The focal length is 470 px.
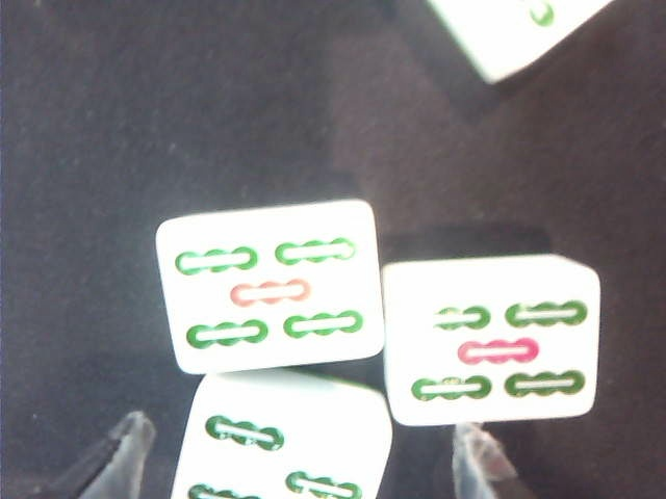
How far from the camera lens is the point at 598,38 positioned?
115 millimetres

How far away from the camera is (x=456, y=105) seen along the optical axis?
0.382 feet

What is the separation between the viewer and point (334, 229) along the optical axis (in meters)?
0.101

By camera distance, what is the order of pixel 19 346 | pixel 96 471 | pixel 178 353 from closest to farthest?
pixel 96 471 → pixel 178 353 → pixel 19 346

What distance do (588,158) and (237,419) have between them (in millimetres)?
105

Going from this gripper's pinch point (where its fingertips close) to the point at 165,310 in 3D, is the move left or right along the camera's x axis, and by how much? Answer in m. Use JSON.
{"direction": "left", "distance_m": 0.036}

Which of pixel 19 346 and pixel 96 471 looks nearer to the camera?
pixel 96 471

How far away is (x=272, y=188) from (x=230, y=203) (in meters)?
0.011

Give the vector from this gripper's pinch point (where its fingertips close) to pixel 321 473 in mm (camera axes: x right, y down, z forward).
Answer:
(5, 12, 12)

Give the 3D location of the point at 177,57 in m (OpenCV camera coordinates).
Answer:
(-0.039, -0.046, 0.113)

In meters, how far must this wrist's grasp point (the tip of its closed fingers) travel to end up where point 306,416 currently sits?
0.010

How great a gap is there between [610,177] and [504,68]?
4.3cm

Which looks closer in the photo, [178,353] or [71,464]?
[178,353]

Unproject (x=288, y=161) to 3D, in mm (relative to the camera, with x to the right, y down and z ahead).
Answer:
(-13, -22, 117)

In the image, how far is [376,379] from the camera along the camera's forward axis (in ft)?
0.417

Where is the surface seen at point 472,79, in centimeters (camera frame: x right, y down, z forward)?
(3.2, -4.2, 11.6)

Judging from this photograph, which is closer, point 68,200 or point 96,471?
point 96,471

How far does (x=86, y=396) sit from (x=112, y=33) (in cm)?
9.2

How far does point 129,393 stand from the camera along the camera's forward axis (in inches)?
4.96

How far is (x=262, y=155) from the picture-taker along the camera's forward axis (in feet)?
0.384

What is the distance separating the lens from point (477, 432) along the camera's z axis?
91 millimetres

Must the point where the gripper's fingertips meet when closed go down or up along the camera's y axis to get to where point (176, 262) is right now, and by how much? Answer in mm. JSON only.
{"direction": "up", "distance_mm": 35}

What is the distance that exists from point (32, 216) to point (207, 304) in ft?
0.180

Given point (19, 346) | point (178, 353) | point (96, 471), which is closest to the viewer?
point (96, 471)

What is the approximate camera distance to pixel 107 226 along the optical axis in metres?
0.119

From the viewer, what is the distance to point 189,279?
0.100m

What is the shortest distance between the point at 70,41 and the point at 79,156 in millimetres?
27
